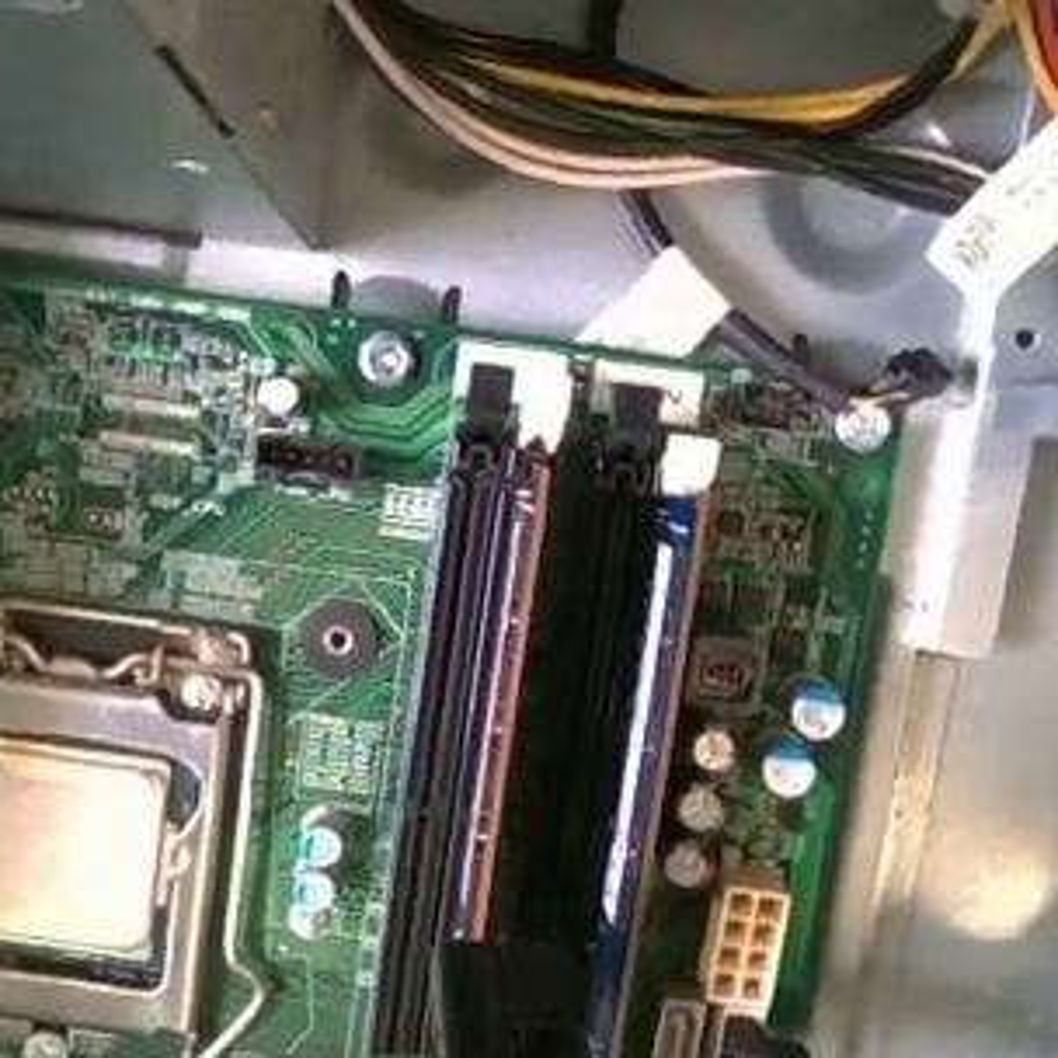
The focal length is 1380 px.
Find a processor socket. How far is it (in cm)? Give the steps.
Location: (85, 837)
Opposite edges: (53, 1026), (100, 614)
Span in pixels = sqrt((100 - 53)^2 + (1026 - 614)^2) = 415 px
True span ≈ 6.6 cm
Depth = focal length * true span / span in pixels = 1380 * 6.6 / 415 = 21.9 cm
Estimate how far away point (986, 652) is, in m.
0.217
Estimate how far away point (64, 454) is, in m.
0.211
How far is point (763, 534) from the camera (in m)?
0.210
